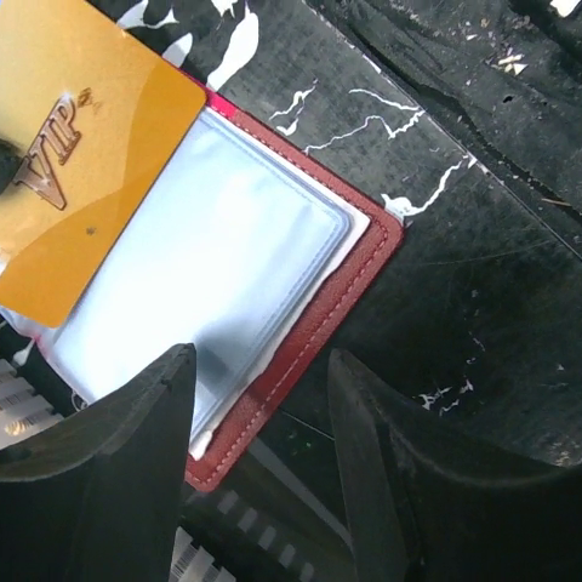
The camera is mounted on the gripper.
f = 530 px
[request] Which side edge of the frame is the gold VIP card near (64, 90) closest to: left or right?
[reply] left
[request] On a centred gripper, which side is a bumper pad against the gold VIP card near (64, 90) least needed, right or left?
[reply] right
